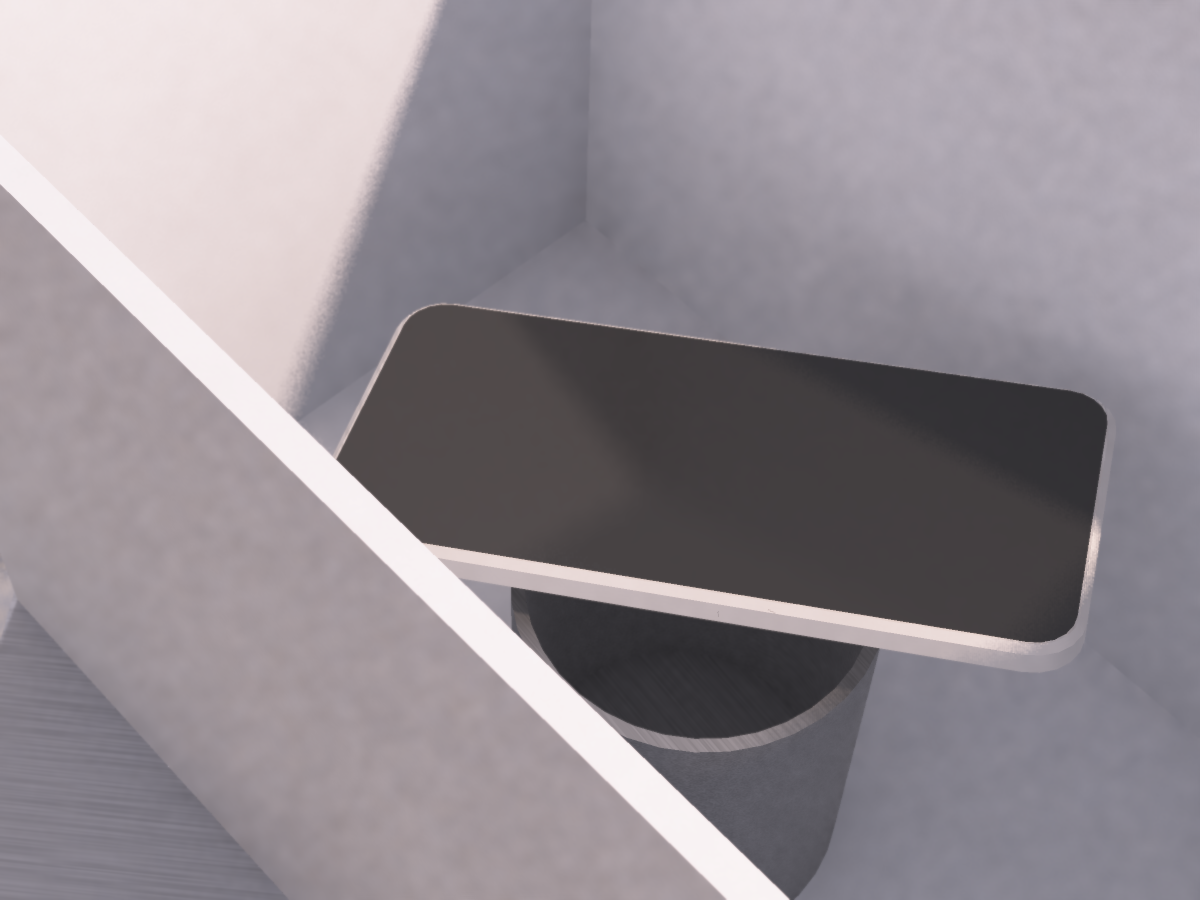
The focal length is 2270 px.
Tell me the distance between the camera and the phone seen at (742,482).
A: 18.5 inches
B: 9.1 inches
A
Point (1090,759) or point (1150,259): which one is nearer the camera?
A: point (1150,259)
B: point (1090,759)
A
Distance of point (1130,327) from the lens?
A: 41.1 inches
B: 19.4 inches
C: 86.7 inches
B
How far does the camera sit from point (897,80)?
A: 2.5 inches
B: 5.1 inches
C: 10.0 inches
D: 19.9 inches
D
